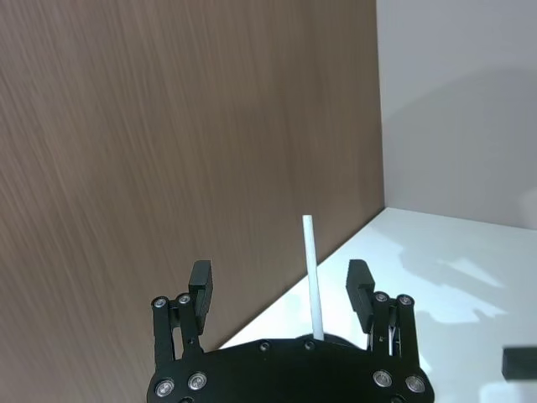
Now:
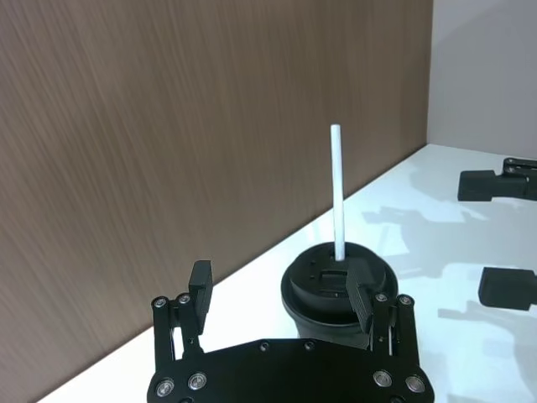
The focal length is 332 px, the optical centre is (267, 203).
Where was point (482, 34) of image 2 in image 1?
[423, 113]
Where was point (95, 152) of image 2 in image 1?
[54, 250]
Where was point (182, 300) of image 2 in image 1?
on the gripper
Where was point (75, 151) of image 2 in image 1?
[32, 252]
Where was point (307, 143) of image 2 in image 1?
[275, 219]
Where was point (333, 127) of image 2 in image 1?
[305, 217]
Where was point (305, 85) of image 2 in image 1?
[271, 164]
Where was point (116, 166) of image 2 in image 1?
[77, 263]
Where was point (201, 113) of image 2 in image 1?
[169, 200]
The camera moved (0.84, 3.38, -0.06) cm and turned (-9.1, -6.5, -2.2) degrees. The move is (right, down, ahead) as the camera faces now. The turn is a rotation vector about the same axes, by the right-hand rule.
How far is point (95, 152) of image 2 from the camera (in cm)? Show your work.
In image 1: (54, 250)
Lens distortion: small
Without the rotation = (54, 250) rotated by (9.1, 6.5, 2.2) degrees = (105, 189)
Parallax in y = 189 - 152 = 37 px
Pixels from centre = 189 - 203 = -14 px
Depth = (focal length * move down - pixels from centre * move ahead) / parallax = (332 * 3.38 - (-14) * (-0.06)) / 37 = (1122.16 - 0.84) / 37 = 1121.32 / 37 = 30.3 cm
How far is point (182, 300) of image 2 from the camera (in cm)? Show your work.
In image 1: it moves with the camera, so can't triangulate
Estimated depth ≈ 14.3 cm
